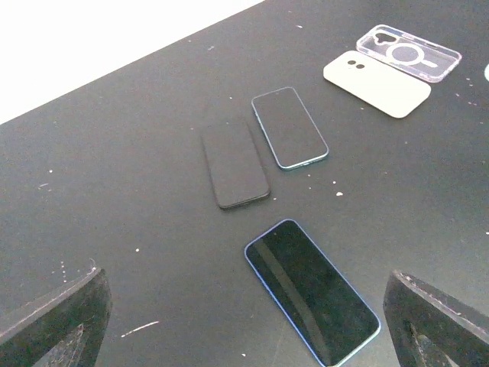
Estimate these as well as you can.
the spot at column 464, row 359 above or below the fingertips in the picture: below
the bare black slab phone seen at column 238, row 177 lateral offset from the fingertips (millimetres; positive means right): -14
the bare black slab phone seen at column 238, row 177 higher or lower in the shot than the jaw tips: higher
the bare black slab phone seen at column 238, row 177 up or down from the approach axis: down
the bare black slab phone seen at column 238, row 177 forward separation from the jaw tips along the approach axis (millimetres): 292
